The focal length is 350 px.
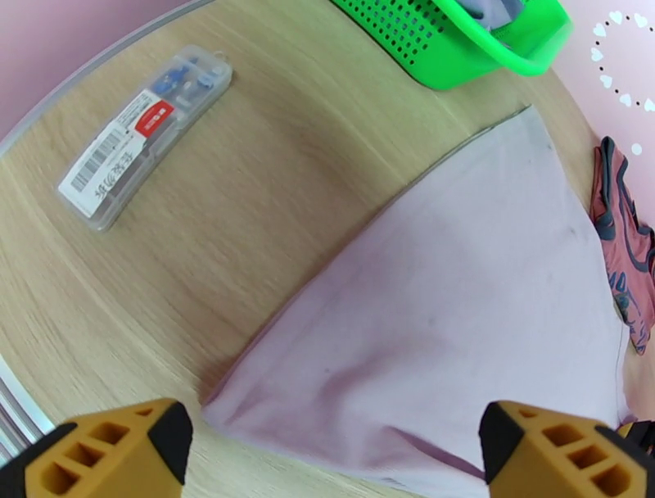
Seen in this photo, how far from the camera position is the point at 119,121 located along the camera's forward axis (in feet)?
0.49

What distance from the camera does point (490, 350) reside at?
0.771 feet

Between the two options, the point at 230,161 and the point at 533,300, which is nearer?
the point at 230,161

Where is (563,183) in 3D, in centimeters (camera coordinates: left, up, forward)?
(-27.2, 8.5, 32.4)

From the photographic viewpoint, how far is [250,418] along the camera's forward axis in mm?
167

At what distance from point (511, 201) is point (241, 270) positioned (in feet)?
0.78

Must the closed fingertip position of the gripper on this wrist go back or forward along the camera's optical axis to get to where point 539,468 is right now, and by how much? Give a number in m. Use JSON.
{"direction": "back", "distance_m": 0.035}

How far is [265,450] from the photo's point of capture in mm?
166

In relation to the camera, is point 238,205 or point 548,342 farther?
point 548,342

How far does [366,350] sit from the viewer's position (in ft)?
0.65

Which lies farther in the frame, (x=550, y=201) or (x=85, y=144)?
(x=550, y=201)

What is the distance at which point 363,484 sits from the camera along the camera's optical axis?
0.18 m

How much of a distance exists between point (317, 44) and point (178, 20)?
0.367 ft

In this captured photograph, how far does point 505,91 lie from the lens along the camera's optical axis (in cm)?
31.2

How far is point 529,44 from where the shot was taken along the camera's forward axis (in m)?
0.24

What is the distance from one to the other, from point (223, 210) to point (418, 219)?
127 mm

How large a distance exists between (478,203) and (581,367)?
23.6cm

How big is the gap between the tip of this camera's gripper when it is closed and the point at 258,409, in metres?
0.10

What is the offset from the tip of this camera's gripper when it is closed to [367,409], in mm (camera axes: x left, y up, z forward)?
(-19, -44, 101)

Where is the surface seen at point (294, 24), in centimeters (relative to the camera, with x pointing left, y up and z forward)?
(2.9, 18.2, 22.3)

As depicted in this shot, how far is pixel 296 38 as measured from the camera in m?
0.22

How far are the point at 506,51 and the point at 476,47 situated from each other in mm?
23

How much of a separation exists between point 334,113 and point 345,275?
11.0 cm

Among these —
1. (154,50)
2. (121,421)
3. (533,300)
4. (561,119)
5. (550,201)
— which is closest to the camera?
(121,421)

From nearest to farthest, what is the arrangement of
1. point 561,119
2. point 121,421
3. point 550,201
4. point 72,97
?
point 121,421, point 72,97, point 550,201, point 561,119

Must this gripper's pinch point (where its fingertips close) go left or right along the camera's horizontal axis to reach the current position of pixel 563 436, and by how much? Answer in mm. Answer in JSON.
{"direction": "right", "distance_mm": 60}

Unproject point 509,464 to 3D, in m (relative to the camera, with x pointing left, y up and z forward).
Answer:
(-0.047, -0.055, 0.068)
